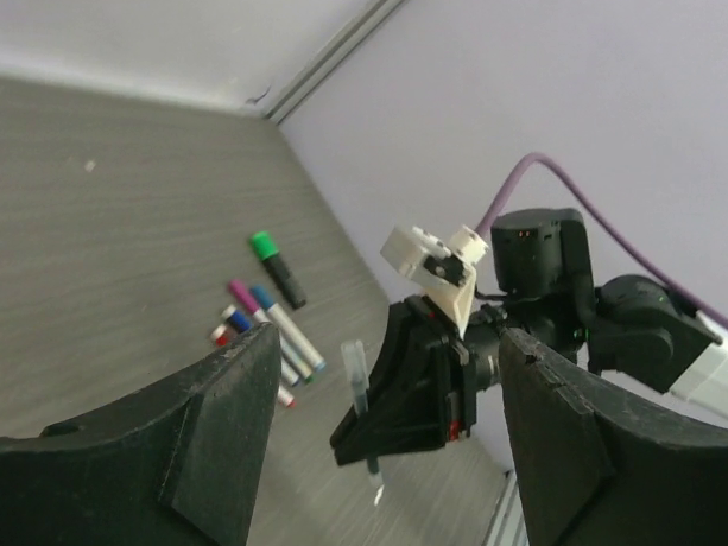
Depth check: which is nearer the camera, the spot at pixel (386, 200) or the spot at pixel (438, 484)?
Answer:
The spot at pixel (438, 484).
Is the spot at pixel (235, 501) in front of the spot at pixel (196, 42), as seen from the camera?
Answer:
Yes.
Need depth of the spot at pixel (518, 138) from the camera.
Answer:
Roughly 74.2 cm.
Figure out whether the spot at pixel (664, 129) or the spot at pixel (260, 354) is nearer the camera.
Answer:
The spot at pixel (260, 354).
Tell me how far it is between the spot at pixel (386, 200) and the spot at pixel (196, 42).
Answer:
Roughly 35.7 cm.
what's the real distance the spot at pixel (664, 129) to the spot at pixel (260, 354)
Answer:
Roughly 71.3 cm.
